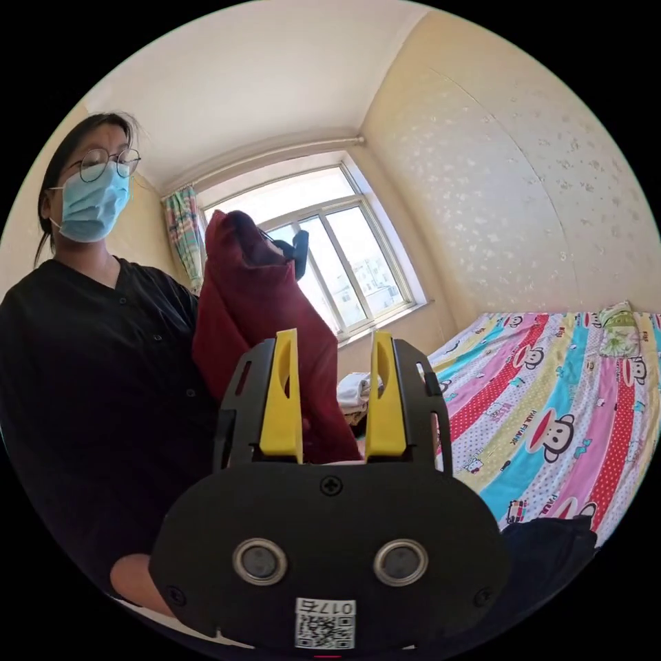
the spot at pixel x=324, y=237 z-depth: 1.688 m
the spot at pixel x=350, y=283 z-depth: 1.717 m
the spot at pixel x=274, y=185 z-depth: 1.634 m
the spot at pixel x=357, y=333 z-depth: 1.658 m
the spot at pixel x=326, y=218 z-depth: 1.670 m
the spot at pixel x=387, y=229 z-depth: 1.662 m
